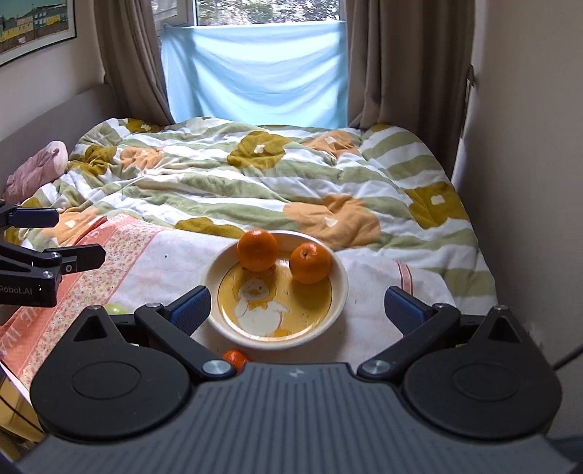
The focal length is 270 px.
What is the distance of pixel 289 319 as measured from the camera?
0.34 m

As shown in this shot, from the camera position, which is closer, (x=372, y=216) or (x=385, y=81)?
(x=372, y=216)

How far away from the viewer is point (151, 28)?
1.13m

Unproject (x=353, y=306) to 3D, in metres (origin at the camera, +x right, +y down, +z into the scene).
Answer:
(0.083, 0.116, 0.364)

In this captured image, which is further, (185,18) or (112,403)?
(185,18)

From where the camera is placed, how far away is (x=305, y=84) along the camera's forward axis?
4.588 feet

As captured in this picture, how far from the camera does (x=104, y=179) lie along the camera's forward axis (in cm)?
99.7

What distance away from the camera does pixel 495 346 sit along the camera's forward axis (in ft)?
0.18

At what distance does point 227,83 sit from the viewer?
57.37 inches

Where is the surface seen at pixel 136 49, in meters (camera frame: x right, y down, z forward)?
(-0.947, -1.043, 1.168)

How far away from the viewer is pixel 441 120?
1.17 meters

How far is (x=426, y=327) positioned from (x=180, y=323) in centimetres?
9.0

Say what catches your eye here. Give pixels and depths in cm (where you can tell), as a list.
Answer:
- striped floral quilt [277,171]: 93.8 cm
- cream plate [339,292]: 35.4 cm
- blue cloth [255,69]: 138.8 cm
- pink plush [36,170]
- green fruit [116,309]

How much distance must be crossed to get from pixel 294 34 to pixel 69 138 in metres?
1.37

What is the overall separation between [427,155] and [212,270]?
3.057ft

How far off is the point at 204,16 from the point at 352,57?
3.096 ft

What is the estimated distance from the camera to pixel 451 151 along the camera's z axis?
121.5cm

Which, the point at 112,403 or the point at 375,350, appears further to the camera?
the point at 375,350
